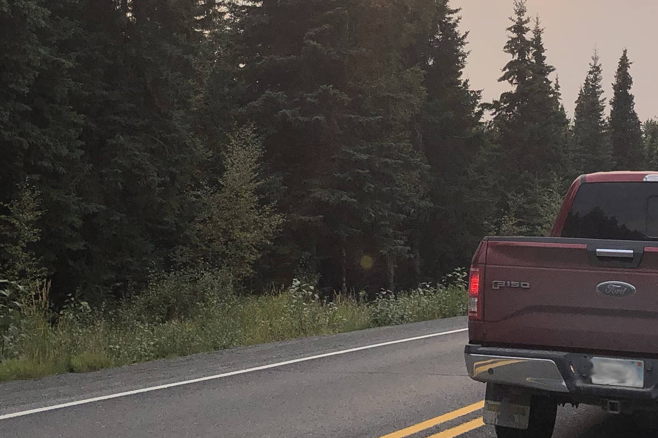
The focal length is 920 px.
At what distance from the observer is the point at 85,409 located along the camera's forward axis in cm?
864

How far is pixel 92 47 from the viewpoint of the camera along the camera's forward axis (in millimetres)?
27157

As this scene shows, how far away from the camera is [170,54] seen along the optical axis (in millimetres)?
28620

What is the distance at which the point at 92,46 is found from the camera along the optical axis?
2717cm

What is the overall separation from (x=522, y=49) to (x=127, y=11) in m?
36.9

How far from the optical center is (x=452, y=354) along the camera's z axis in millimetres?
12816

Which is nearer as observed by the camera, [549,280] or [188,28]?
[549,280]

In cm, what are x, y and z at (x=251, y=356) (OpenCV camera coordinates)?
(-107, 190, 1283)

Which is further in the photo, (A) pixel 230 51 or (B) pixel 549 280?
(A) pixel 230 51

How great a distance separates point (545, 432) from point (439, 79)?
47057mm

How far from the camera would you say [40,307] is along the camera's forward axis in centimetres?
1529

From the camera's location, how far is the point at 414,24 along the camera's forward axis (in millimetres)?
42741

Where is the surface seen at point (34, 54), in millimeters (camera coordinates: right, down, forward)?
(-7134, -4000, 22330)

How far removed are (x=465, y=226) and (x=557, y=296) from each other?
4801 cm

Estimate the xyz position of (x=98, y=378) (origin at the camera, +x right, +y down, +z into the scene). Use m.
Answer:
(-2.67, 1.85, 10.81)

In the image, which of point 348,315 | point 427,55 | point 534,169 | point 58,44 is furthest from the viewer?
point 534,169

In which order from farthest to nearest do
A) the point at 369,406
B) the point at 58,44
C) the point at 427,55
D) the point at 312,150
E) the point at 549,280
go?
the point at 427,55, the point at 312,150, the point at 58,44, the point at 369,406, the point at 549,280

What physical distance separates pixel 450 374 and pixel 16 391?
4792 millimetres

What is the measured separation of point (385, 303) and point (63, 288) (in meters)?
12.6

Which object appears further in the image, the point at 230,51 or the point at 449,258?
the point at 449,258

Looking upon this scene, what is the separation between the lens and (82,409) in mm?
8607

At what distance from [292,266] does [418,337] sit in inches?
771

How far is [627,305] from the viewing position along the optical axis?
564cm
